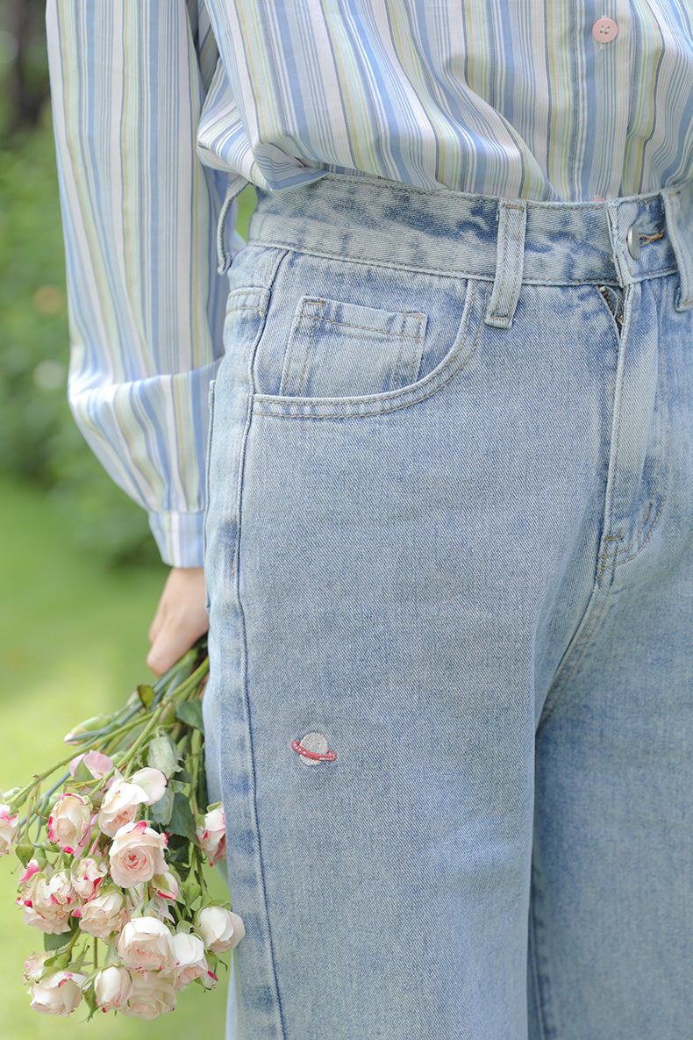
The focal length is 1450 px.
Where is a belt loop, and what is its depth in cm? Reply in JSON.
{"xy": [508, 262], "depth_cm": 67.1}
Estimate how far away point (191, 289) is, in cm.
79.3
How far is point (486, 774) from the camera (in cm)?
69.1
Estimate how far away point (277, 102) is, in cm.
66.2
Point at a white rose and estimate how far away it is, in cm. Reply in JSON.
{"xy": [136, 855], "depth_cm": 68.2}
